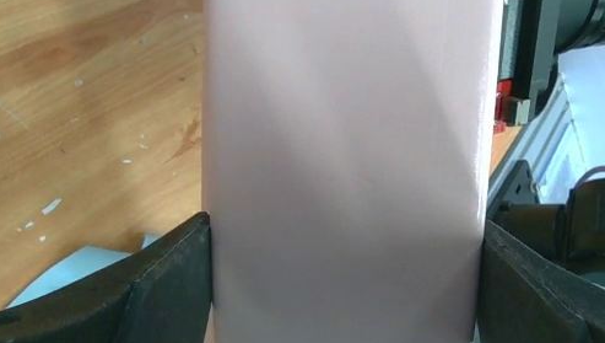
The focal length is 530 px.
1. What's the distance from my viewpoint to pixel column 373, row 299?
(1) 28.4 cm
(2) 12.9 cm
2
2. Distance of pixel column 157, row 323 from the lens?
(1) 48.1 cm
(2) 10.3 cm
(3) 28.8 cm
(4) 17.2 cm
2
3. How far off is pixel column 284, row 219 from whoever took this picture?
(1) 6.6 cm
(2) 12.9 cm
2
